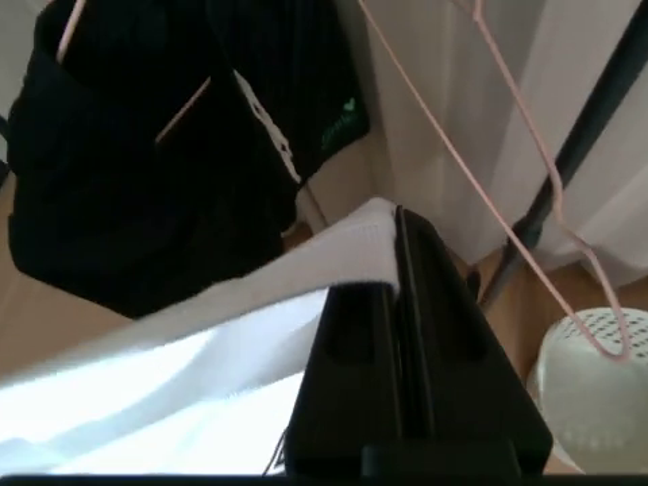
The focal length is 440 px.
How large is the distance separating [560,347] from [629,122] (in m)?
0.705

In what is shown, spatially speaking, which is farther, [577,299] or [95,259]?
[577,299]

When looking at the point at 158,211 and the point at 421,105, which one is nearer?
the point at 158,211

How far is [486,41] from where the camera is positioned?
1.806ft

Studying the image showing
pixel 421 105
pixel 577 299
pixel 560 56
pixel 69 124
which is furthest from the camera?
pixel 577 299

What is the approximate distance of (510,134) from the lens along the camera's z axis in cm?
67.9

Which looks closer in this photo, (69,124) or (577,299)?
(69,124)

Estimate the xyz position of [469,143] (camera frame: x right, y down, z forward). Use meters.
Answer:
(0.259, -0.177, 0.763)

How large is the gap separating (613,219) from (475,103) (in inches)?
18.32

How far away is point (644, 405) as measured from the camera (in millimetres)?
1092

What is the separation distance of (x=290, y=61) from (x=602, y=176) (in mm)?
600

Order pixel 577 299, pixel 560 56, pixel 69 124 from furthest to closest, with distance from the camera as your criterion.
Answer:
pixel 577 299, pixel 560 56, pixel 69 124

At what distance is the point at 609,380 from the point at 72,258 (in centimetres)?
128.4

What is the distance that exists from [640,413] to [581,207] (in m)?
0.648

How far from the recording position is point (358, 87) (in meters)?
0.680

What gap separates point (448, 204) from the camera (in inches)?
40.94

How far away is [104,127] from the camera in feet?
1.341

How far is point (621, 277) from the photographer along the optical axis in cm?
108.7

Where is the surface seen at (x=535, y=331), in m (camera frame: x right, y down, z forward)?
(0.614, 0.257, 1.231)

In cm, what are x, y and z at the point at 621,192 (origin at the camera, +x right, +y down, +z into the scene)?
(54.2, -9.2, 75.6)

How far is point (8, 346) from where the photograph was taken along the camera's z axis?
59.99 inches

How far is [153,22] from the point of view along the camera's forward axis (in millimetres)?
404

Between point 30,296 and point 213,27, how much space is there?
154.2 cm
